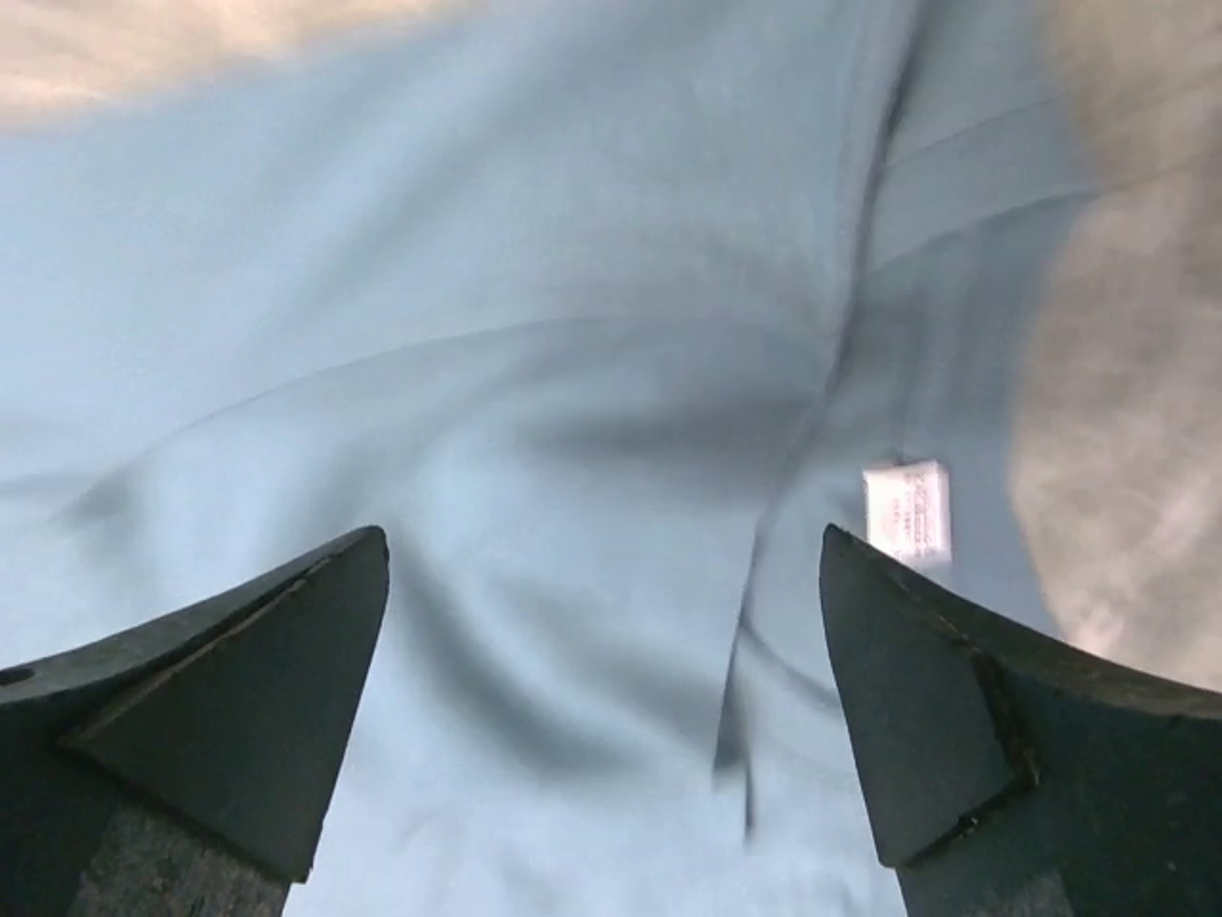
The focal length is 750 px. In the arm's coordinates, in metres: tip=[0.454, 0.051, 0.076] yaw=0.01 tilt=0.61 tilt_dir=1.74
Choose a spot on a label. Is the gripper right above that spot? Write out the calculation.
Label: at (905, 495)
Going straight down, the gripper lands at: (637, 454)
Offset right in the image ≈ 0.076 m
Offset up in the image ≈ -0.010 m
Image right, in the arm's axes = (cos(yaw), sin(yaw)) = (cos(0.01), sin(0.01)) = (1.000, 0.010)
Image up, in the arm's axes = (-sin(yaw), cos(yaw)) = (-0.010, 1.000)
Move = offset right × image right + offset up × image up = 0.076 × (1.000, 0.010) + (-0.010) × (-0.010, 1.000) = (0.076, -0.009) m
Target = tip + move = (0.454, 0.051) + (0.076, -0.009) = (0.530, 0.042) m
Distance to move = √(0.076² + (-0.009)²) = 0.077 m
Lined up (within 0.02 m)? 0.077 ≥ 0.02, so no
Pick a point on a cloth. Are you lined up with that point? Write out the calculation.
Cloth: at (569, 295)
Going straight down, the gripper lands at: (637, 454)
Offset right in the image ≈ -0.018 m
Offset up in the image ≈ 0.044 m
Image right, in the arm's axes = (cos(yaw), sin(yaw)) = (cos(0.01), sin(0.01)) = (1.000, 0.010)
Image up, in the arm's axes = (-sin(yaw), cos(yaw)) = (-0.010, 1.000)
Move = offset right × image right + offset up × image up = -0.018 × (1.000, 0.010) + 0.044 × (-0.010, 1.000) = (-0.018, 0.044) m
Target = tip + move = (0.454, 0.051) + (-0.018, 0.044) = (0.436, 0.095) m
Distance to move = √((-0.018)² + 0.044²) = 0.048 m
Lined up (within 0.02 m)? 0.048 ≥ 0.02, so no
